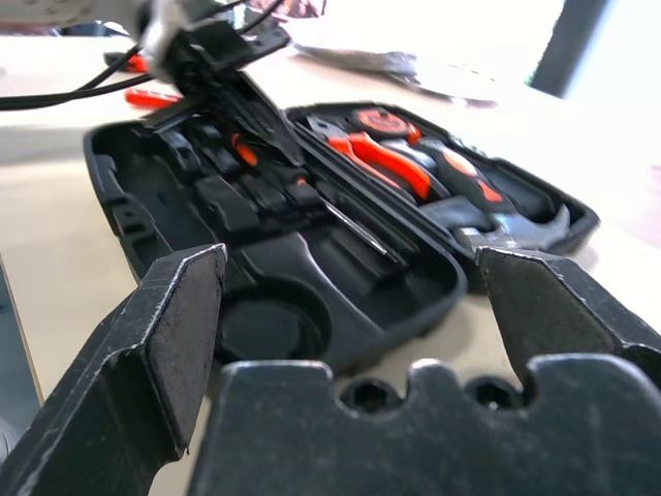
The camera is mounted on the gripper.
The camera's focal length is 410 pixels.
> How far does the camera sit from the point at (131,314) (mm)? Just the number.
64
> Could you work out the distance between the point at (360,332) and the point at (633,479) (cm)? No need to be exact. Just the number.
14
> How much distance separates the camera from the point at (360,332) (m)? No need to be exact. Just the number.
0.18
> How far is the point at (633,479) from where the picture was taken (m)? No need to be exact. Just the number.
0.04
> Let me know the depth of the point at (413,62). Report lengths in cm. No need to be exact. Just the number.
60
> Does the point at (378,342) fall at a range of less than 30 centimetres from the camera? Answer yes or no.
Yes
